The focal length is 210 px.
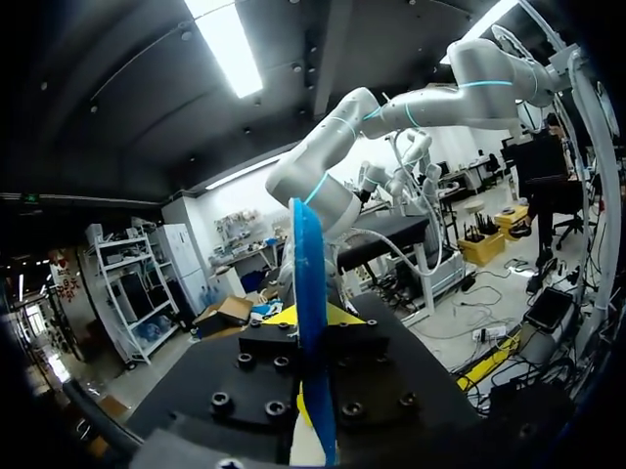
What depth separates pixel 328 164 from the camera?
15.53 inches

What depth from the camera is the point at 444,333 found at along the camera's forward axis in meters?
1.064

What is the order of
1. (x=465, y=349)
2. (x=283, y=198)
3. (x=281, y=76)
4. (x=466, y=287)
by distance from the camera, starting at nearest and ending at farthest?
(x=283, y=198), (x=465, y=349), (x=466, y=287), (x=281, y=76)

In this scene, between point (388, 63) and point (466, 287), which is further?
point (388, 63)

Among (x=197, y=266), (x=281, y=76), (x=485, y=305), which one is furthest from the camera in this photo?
(x=197, y=266)

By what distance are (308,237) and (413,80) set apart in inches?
217.56

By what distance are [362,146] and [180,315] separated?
17.542ft

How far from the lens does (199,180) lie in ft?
14.186

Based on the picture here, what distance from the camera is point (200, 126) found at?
308.8 centimetres

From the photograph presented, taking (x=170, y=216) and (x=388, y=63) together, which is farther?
(x=170, y=216)

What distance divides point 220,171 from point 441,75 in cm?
562.4

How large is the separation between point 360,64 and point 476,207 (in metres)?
3.112

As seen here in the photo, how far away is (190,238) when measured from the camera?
4075 mm

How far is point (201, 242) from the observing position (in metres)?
4.204

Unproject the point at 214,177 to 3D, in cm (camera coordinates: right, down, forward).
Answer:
(-235.8, -122.5, 435.6)

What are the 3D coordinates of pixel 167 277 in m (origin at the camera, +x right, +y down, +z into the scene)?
(-2.775, 0.900, 3.105)

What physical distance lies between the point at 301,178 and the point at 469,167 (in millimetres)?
6017

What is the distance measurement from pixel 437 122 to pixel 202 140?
4.469 meters

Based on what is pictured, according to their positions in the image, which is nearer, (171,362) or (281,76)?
(171,362)

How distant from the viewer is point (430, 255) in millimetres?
1572

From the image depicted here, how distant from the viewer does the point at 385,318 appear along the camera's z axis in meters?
0.422

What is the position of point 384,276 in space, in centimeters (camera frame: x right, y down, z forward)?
(72.8, 48.8, 203.9)

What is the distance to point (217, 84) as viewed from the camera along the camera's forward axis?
2.260 meters
